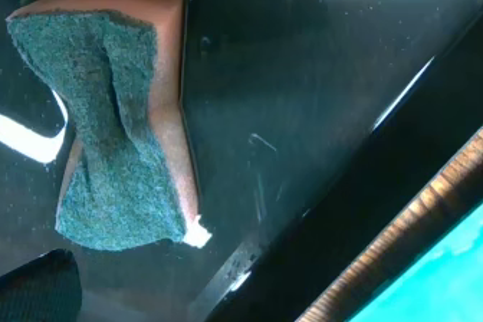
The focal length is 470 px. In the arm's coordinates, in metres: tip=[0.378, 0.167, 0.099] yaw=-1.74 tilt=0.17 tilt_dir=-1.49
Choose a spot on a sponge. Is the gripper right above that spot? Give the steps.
Sponge: at (118, 131)
Going straight down, the gripper lands at: (263, 91)
Offset right in the image ≈ -0.051 m
Offset up in the image ≈ -0.003 m
Image right, in the arm's axes = (cos(yaw), sin(yaw)) = (cos(-1.74), sin(-1.74)) = (-0.168, -0.986)
Image up, in the arm's axes = (-sin(yaw), cos(yaw)) = (0.986, -0.168)
Move = offset right × image right + offset up × image up = -0.051 × (-0.168, -0.986) + (-0.003) × (0.986, -0.168) = (0.006, 0.051) m
Goal = tip + move = (0.378, 0.167) + (0.006, 0.051) = (0.384, 0.218) m
Length of the move = √(0.006² + 0.051²) = 0.051 m
Lined up (within 0.02 m)? 0.051 ≥ 0.02, so no
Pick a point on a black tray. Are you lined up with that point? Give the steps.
Black tray: at (319, 66)
Going straight down, the gripper lands at: (263, 91)
Offset right in the image ≈ 0.023 m
Offset up in the image ≈ 0.009 m
Image right, in the arm's axes = (cos(yaw), sin(yaw)) = (cos(-1.74), sin(-1.74)) = (-0.168, -0.986)
Image up, in the arm's axes = (-sin(yaw), cos(yaw)) = (0.986, -0.168)
Move = offset right × image right + offset up × image up = 0.023 × (-0.168, -0.986) + 0.009 × (0.986, -0.168) = (0.005, -0.024) m
Goal = tip + move = (0.378, 0.167) + (0.005, -0.024) = (0.383, 0.143) m
Length of the move = √(0.005² + (-0.024)²) = 0.025 m
Lined up (within 0.02 m)? 0.025 ≥ 0.02, so no
